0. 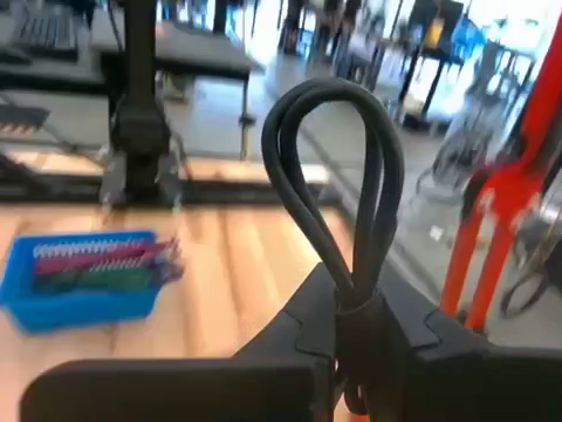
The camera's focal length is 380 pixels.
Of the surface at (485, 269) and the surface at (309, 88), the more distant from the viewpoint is the surface at (485, 269).
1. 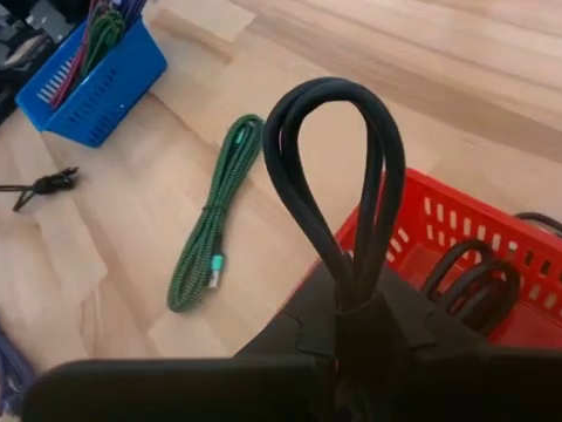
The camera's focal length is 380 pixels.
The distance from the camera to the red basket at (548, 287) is 147 millimetres.
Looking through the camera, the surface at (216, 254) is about 280 millimetres away.
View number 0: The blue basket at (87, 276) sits 435 millimetres from the camera.
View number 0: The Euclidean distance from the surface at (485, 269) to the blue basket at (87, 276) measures 402 millimetres.
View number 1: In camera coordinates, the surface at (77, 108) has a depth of 392 millimetres.
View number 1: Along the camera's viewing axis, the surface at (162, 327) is 281 millimetres out.
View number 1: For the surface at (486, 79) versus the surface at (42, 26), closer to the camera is the surface at (486, 79).
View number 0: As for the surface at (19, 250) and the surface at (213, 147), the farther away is the surface at (213, 147).
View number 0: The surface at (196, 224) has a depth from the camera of 645 millimetres.
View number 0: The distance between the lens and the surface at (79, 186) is 637 millimetres.
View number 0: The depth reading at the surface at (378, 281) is 87 millimetres.
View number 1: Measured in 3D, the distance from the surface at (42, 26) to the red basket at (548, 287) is 740 millimetres.
